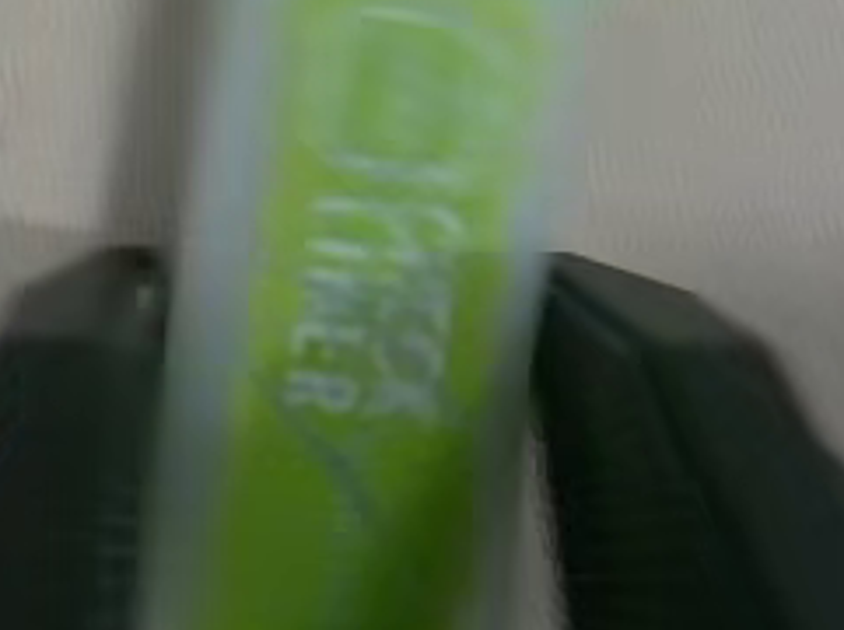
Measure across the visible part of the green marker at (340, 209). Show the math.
Real size ≈ 2.3 cm
Edges: (193, 187), (546, 241)
Size in pixels = √((546 − 193)² + (241 − 187)²) = 357 px
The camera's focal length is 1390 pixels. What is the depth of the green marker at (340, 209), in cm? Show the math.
Distance from the camera = focal length × real size / size in pixels = 1390 × 2.3 / 357 = 9.0 cm
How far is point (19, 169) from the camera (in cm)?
10.4
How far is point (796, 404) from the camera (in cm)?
7.4
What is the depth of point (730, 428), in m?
0.071
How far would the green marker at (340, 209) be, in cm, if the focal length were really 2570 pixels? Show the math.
Distance from the camera = focal length × real size / size in pixels = 2570 × 2.3 / 357 = 16.6 cm
